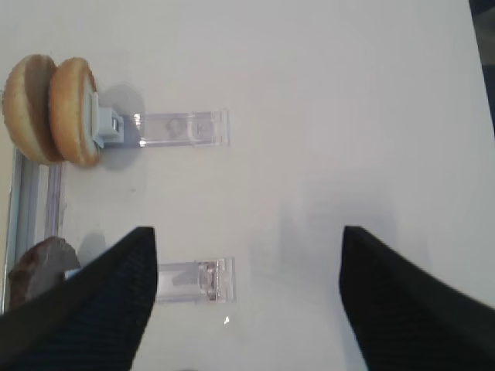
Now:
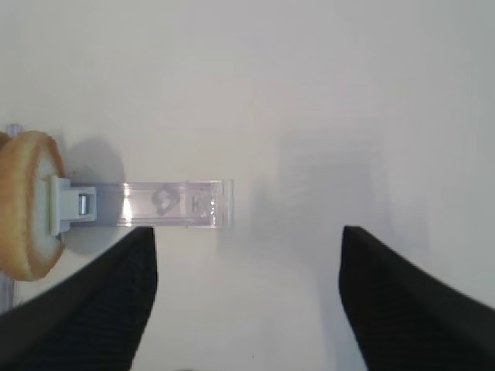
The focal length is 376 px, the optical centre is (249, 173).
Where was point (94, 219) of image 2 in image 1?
[122, 141]
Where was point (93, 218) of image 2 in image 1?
[122, 140]
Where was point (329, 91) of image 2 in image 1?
[299, 41]
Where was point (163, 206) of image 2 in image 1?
[174, 132]
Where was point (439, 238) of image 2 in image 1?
[394, 146]
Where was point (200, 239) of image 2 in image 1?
[204, 155]
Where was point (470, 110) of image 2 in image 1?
[411, 48]
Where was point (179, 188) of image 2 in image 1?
[187, 117]
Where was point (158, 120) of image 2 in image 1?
[169, 69]
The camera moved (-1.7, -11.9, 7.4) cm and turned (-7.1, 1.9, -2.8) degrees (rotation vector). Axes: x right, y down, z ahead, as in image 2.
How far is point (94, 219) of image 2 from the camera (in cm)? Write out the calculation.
In image 1: (122, 141)
Lens distortion: small
Corrected for the turn = (122, 141) rotated by (7.1, -1.9, 2.8) degrees = (108, 86)
Disparity in y = 86 - 219 = -133 px
Pixels from centre = 86 - 173 = -87 px
Depth = (focal length * move down - pixels from centre * move ahead) / disparity = (376 * (-11.9) - (-87) * 7.4) / (-133) = (-4474.4 - (-643.8)) / (-133) = -3830.6 / (-133) = 28.8 cm
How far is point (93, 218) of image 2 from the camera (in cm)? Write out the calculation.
In image 1: (122, 140)
Lens distortion: small
Corrected for the turn = (122, 140) rotated by (7.1, -1.9, 2.8) degrees = (108, 85)
Disparity in y = 85 - 218 = -133 px
Pixels from centre = 85 - 173 = -88 px
Depth = (focal length * move down - pixels from centre * move ahead) / disparity = (376 * (-11.9) - (-88) * 7.4) / (-133) = (-4474.4 - (-651.2)) / (-133) = -3823.2 / (-133) = 28.7 cm
